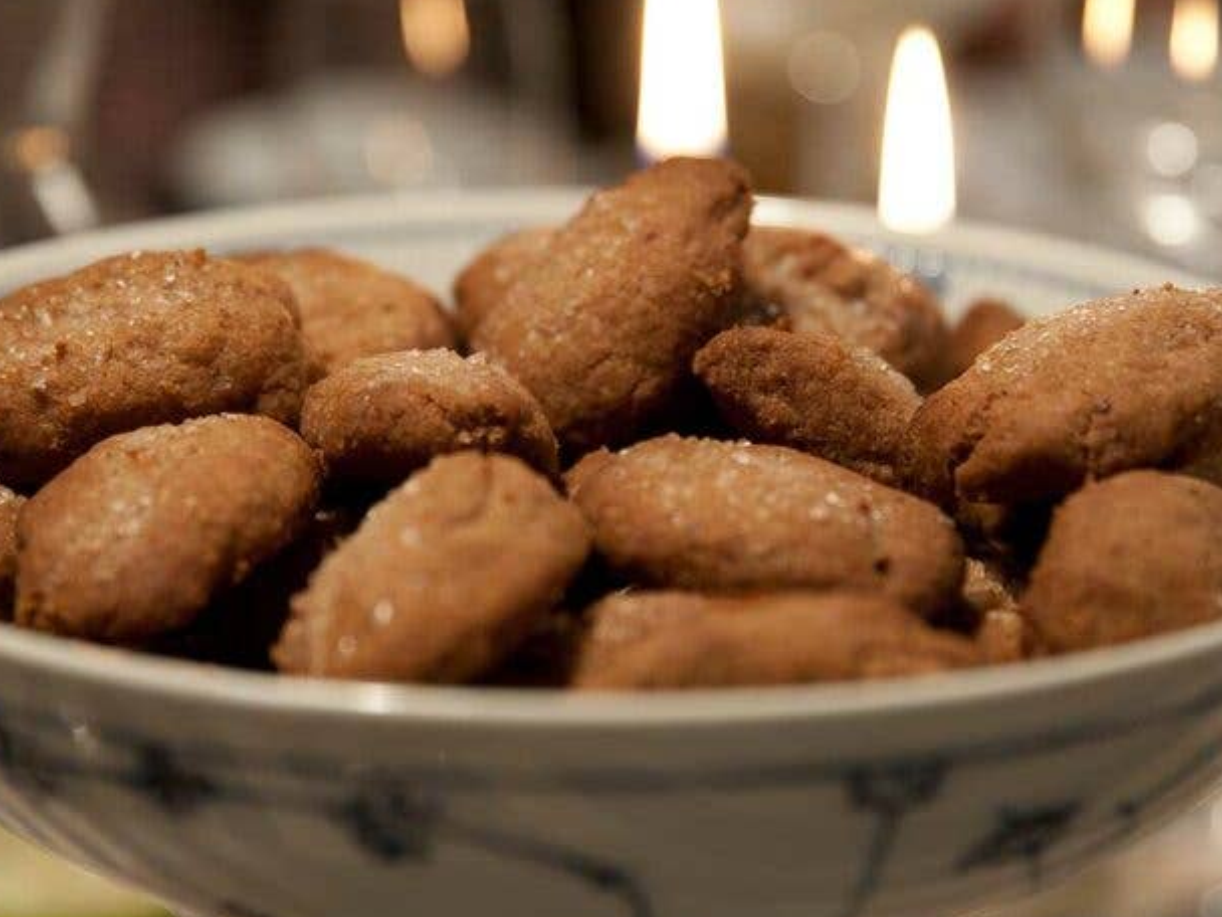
camera to the pile of cookies near [565, 457] distance pls
A. 17.0 cm
B. 27.5 cm
C. 10.5 cm
D. 44.6 cm

D

What does the sugar-coated cookie near [754, 644] measure lengthwise?
A. 30.1 cm
B. 15.9 cm
C. 8.4 cm
D. 4.4 cm

D

how far away is the white ceramic bowl near [549, 773] from the camera in this shot
A. 66.8 cm
B. 221.7 cm
C. 36.6 cm
D. 121.7 cm

C

